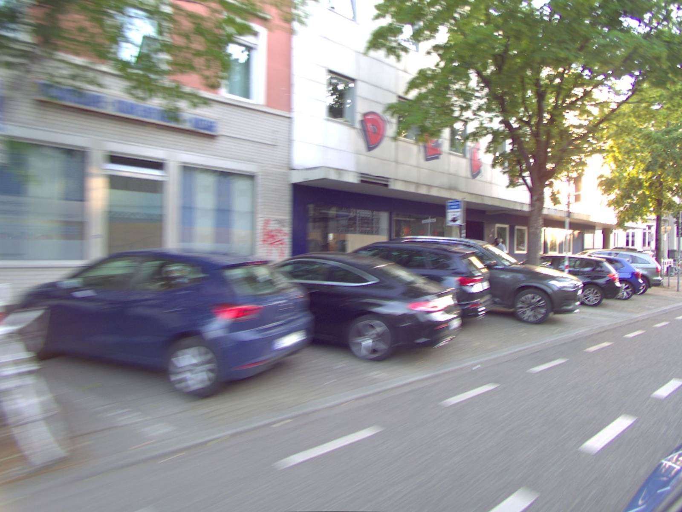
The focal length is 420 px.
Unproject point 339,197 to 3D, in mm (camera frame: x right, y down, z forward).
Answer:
(-59, -1740, 13133)

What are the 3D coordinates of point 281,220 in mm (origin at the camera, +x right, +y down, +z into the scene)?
(-1657, -961, 11846)

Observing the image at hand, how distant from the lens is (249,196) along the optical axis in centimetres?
1138

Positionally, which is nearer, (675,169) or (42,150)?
(42,150)

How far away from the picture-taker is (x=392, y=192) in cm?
1391

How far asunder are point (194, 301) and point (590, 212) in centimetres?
2300

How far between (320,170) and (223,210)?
2698 mm

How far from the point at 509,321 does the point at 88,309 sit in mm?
7853

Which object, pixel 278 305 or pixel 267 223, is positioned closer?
pixel 278 305

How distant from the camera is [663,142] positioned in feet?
54.6

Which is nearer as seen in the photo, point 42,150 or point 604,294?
point 42,150

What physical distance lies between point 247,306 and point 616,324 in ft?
29.2

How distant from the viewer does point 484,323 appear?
8691mm

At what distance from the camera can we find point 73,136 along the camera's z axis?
336 inches

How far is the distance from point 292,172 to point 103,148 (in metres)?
4.76

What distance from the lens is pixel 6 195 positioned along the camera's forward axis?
7.88 m

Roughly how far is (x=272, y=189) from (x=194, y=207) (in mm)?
2210

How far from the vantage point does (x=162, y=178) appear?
9.72 metres

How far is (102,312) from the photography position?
474 cm

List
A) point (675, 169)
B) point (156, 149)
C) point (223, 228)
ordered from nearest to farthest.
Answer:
1. point (156, 149)
2. point (223, 228)
3. point (675, 169)

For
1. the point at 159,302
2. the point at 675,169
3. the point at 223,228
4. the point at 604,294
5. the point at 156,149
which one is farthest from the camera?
the point at 675,169

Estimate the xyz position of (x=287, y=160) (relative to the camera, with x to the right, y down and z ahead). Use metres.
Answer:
(-1.53, -2.61, 11.95)

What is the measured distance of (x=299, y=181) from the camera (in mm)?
12028
